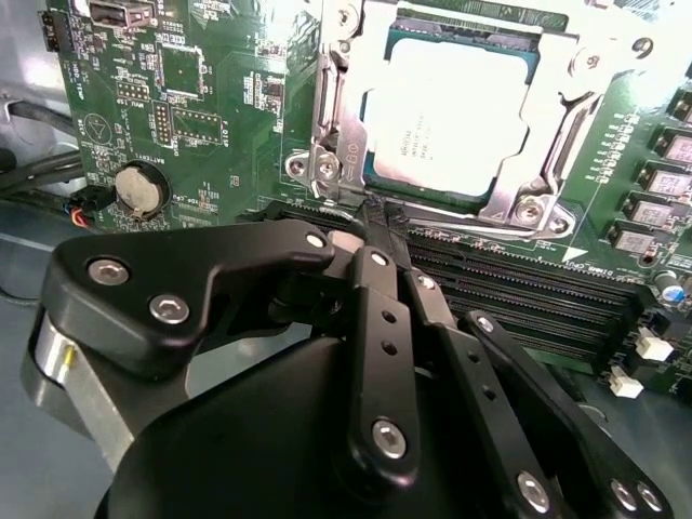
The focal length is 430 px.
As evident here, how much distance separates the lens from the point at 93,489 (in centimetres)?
12.0

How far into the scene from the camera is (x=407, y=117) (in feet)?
0.43

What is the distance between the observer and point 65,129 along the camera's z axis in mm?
191

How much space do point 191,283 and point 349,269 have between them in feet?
0.15

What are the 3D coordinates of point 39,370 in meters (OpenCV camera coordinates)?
(-0.053, 0.020, 0.074)

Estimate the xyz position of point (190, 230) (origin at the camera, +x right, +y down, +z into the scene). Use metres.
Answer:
(-0.032, -0.005, 0.089)

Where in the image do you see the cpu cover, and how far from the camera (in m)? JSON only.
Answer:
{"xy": [348, 146], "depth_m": 0.142}

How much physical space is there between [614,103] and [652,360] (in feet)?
0.29

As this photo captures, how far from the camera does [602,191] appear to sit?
13.7 cm

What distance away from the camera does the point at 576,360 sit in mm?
171

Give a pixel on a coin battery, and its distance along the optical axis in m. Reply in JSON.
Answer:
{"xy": [142, 189], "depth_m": 0.173}

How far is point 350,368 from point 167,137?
13.1cm

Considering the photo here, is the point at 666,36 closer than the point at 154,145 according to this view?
Yes

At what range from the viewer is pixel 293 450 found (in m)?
0.06

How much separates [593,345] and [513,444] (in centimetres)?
11.2

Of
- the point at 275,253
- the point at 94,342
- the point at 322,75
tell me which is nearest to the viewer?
the point at 94,342

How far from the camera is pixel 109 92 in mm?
161

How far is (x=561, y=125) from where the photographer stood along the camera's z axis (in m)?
0.12

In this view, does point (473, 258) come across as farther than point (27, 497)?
Yes
